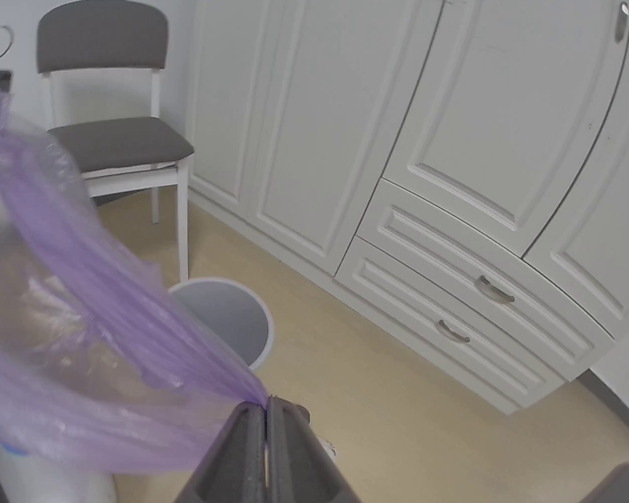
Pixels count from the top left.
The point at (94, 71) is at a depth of 627 mm.
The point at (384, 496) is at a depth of 458 mm.
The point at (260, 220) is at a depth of 944 mm.
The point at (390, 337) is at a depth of 861 mm.
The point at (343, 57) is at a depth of 574 mm.
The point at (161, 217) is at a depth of 980 mm.
